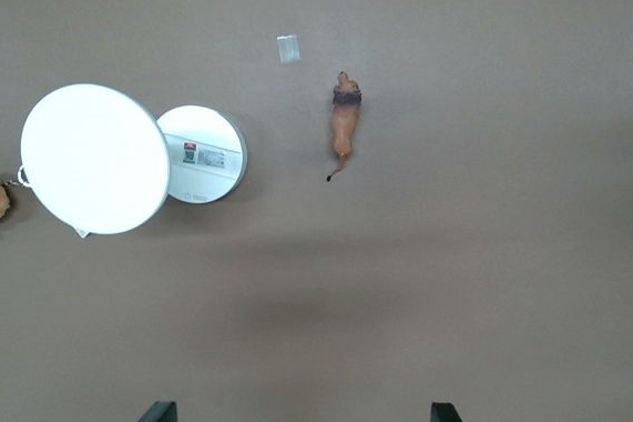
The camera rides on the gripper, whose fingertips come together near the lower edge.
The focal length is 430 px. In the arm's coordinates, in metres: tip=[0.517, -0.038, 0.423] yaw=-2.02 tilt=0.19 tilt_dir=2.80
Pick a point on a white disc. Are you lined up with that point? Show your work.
White disc: at (93, 148)
Going straight down, the gripper lands at: (317, 209)
Gap right in the image ≈ -0.170 m
Gap up in the image ≈ 0.095 m
Image right, in the arm's axes = (cos(yaw), sin(yaw)) = (cos(-2.02), sin(-2.02)) = (-0.434, -0.901)
Image up, in the arm's axes = (-sin(yaw), cos(yaw)) = (0.901, -0.434)
Move = gap right * image right + gap up * image up = -0.170 * (-0.434, -0.901) + 0.095 * (0.901, -0.434) = (0.159, 0.112) m
Goal = tip + move = (0.517, -0.038) + (0.159, 0.112) = (0.676, 0.074) m
Distance to move = sqrt(0.159^2 + 0.112^2) = 0.194 m
Lined up (within 0.02 m)? 0.194 >= 0.02, so no
